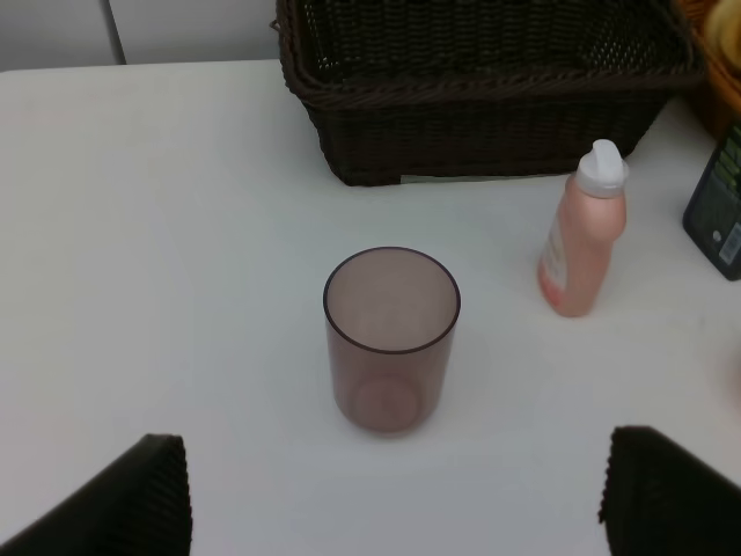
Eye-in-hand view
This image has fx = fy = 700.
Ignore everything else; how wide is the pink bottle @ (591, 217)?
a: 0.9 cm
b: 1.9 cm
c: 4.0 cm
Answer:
c
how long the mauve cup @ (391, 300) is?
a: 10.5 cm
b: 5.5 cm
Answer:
a
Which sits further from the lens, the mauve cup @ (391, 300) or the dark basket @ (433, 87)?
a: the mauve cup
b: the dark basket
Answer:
b
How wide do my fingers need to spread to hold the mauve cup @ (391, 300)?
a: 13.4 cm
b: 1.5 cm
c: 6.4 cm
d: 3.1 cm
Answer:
c
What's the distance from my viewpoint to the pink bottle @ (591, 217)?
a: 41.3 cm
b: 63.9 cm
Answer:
a
